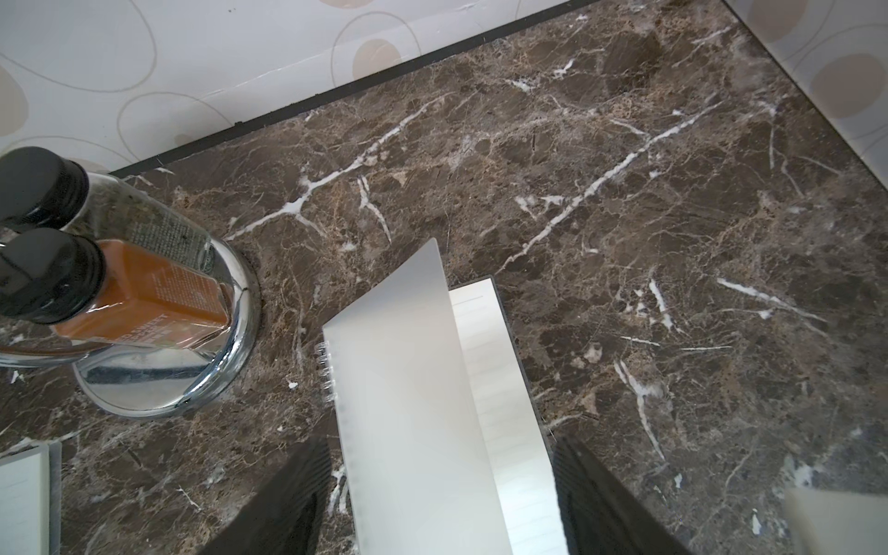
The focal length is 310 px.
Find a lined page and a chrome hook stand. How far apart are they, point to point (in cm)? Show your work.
Lined page: pixel (498, 385), depth: about 24.5 cm
Chrome hook stand: pixel (193, 385), depth: about 23.6 cm
Offset across the image: about 23.4 cm
Depth offset = 24.5 - 23.6 = 0.9 cm
Total distance = sqrt(offset across the image^2 + depth offset^2) = sqrt(23.4^2 + 0.9^2) = 23.4 cm
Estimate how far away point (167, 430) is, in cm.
24.6
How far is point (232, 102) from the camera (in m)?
0.327
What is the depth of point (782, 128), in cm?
29.5
